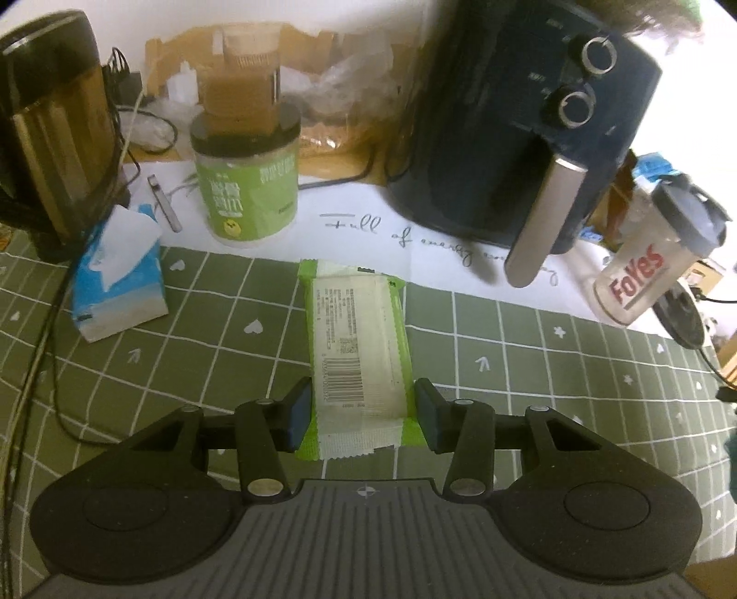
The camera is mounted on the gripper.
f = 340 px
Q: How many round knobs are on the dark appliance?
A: Two
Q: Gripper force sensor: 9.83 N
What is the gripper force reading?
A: 9.83 N
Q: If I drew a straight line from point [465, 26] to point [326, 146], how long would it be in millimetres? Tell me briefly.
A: Straight-line distance, point [465, 26] to point [326, 146]: 259 millimetres.
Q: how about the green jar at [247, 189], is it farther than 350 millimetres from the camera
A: no
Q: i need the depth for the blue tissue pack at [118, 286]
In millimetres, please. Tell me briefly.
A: In this image, the depth of the blue tissue pack at [118, 286] is roughly 223 millimetres.
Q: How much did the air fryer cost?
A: I can't tell its price from the photo.
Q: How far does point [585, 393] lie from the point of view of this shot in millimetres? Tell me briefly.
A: The distance between the lens and point [585, 393] is 274 millimetres.
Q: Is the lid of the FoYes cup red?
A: No, it's grey.
